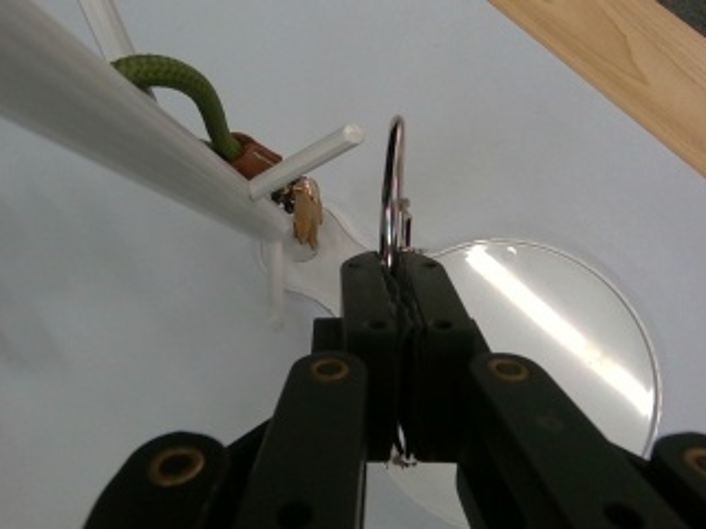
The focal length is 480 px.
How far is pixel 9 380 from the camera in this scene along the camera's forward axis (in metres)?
0.331

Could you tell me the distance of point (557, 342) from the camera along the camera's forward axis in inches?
11.04

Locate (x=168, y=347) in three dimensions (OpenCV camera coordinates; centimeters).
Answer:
(-12.3, 5.5, 31.8)

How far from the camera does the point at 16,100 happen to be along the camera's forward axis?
7.7 cm

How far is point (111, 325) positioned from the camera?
12.80 inches

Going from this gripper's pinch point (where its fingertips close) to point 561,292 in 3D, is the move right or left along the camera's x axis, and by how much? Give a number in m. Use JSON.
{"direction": "right", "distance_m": 0.115}

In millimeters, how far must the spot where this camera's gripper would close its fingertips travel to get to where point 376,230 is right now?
197

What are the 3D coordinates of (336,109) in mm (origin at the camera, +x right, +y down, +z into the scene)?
(-11, -104, 319)

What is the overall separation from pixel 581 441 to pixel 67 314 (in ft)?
1.166

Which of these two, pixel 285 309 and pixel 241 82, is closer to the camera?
pixel 285 309

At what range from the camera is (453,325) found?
3.25 inches

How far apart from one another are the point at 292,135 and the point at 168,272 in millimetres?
125

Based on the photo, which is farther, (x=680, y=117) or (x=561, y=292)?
(x=680, y=117)

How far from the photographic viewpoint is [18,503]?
1.057ft

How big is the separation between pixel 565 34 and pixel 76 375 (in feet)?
1.344

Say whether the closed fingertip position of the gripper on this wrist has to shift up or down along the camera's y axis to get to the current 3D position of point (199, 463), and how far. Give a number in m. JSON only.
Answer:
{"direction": "down", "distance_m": 0.017}

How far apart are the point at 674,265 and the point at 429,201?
14.8cm

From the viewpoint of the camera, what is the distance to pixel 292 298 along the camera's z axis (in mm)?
310

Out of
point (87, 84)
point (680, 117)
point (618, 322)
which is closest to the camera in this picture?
point (87, 84)

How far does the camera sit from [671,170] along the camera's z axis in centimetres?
28.8

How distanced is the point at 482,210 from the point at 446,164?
0.037 metres

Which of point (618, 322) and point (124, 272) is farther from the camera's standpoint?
point (124, 272)

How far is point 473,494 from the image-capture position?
0.071 meters

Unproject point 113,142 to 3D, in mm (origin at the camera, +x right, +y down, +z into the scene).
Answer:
(-50, -26, 99)

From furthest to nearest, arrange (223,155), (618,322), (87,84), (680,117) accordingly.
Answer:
(680,117) → (618,322) → (223,155) → (87,84)

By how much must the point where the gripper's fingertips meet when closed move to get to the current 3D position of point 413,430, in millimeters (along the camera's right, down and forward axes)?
(3, 23, -28)
